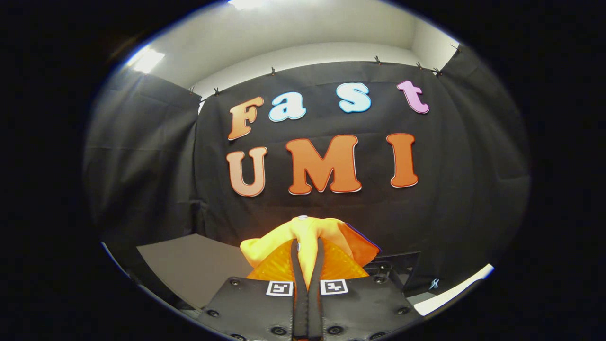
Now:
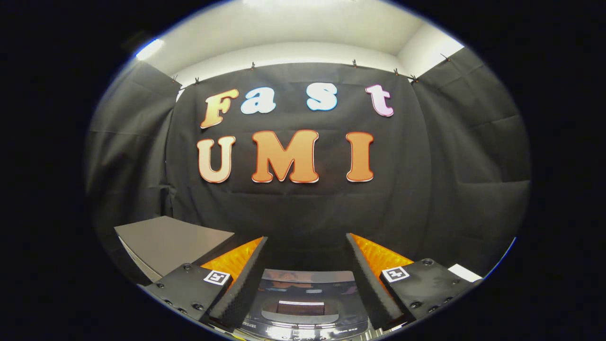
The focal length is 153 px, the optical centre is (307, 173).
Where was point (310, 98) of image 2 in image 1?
[342, 100]
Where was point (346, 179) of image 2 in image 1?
[391, 185]
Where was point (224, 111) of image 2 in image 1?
[251, 120]
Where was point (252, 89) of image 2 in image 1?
[277, 95]
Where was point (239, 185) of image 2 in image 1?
[275, 198]
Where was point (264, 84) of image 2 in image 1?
[290, 89]
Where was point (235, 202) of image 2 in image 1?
[272, 216]
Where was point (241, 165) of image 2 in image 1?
[276, 177]
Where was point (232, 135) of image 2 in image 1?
[263, 145]
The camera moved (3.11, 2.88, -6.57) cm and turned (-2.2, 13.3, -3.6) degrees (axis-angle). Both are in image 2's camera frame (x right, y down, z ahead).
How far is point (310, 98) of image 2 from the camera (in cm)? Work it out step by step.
Match in image 1: (342, 100)
Lens distortion: too large to triangulate
Depth by eye ≈ 84.8 cm
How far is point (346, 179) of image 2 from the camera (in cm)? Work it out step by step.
Match in image 1: (391, 185)
Lens distortion: too large to triangulate
Depth by eye ≈ 82.3 cm
